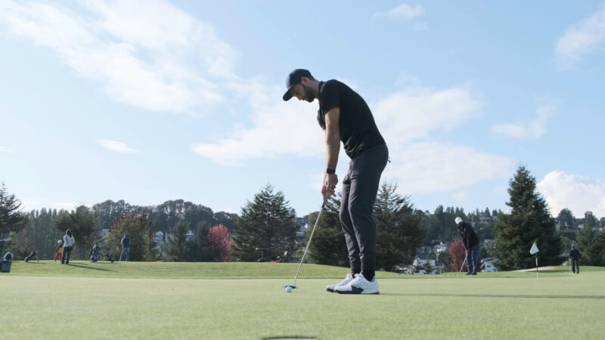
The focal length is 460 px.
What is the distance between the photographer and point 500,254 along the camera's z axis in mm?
43000

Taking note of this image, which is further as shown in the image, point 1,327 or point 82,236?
point 82,236

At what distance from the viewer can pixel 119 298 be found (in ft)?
11.0

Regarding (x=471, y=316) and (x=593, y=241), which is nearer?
(x=471, y=316)

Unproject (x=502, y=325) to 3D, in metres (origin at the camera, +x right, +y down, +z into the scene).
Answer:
(0.91, 0.71, 2.07)

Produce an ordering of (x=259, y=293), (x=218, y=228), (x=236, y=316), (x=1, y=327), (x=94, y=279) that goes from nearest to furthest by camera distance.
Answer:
(x=1, y=327), (x=236, y=316), (x=259, y=293), (x=94, y=279), (x=218, y=228)

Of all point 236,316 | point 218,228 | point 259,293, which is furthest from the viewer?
point 218,228

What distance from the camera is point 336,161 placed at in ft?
15.1

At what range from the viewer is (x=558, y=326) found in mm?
2027

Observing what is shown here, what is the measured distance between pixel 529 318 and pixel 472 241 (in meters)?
15.1

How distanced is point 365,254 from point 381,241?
42261 millimetres

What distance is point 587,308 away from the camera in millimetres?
2758

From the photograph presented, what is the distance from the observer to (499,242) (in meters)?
43.3

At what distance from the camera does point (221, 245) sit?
71.9 meters

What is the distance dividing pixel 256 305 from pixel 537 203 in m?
46.6

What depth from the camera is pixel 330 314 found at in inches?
94.3

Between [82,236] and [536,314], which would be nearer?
[536,314]

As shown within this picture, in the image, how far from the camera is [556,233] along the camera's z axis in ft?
148

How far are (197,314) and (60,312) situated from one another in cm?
76

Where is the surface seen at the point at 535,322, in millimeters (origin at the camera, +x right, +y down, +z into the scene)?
(1108, 726, 2168)

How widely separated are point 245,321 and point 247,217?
52156 millimetres

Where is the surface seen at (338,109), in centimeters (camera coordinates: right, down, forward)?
(36, -60, 457)

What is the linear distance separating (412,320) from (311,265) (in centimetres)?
2254
